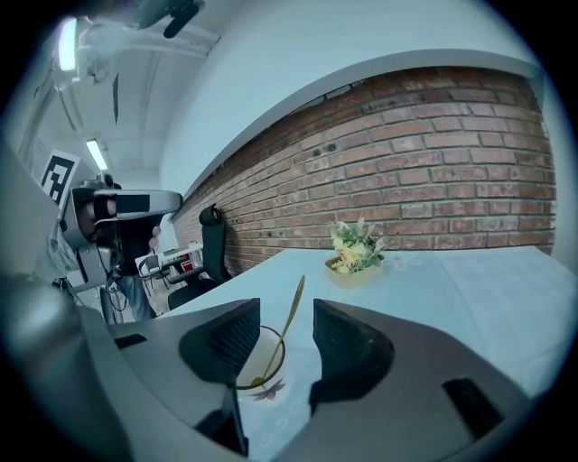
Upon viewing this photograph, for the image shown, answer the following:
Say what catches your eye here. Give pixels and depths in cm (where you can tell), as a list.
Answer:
- flowers (354, 250): 33.9 cm
- spoon (288, 321)
- cup (259, 362)
- brick wall (433, 172)

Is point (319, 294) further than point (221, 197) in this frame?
No

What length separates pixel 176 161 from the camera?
140.1cm

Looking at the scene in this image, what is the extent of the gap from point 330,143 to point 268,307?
24.40 inches

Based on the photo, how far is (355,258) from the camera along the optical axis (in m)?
0.318

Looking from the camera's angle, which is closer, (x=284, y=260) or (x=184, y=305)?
(x=184, y=305)

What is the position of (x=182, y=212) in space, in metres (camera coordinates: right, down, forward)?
(-1.809, -0.343, 2.015)

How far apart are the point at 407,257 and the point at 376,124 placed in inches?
19.13

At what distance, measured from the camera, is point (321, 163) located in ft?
1.764

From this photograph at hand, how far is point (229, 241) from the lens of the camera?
1.163 metres

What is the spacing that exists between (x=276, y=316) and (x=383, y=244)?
342 millimetres

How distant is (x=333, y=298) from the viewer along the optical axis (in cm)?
30.3

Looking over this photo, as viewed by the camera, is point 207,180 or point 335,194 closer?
point 335,194

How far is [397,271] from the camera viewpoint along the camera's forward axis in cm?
32.8

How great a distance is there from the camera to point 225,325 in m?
0.060

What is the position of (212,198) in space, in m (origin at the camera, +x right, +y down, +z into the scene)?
(-0.719, -0.321, 1.199)

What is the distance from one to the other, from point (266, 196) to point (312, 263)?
0.470 metres

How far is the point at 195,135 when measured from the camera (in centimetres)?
91.9
